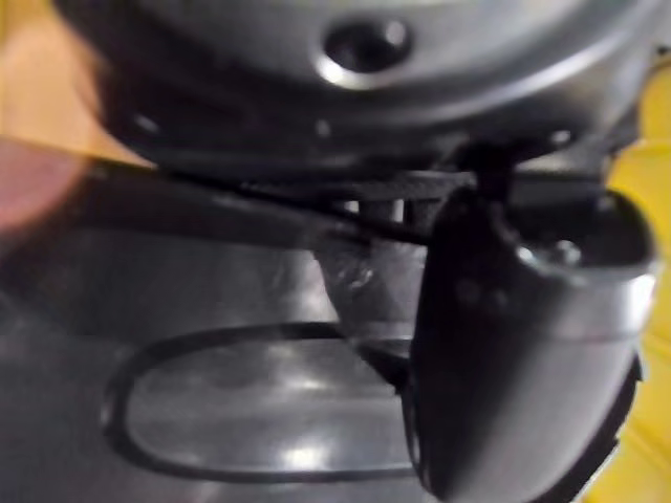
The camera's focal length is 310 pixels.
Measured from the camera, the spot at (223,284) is 0.090 m away.
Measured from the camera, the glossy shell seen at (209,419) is 0.105 m away.
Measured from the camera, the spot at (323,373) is 0.123 m away.
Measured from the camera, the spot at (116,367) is 0.094 m away.
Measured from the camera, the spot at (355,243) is 0.090 m away.
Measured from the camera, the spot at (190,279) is 0.088 m away.
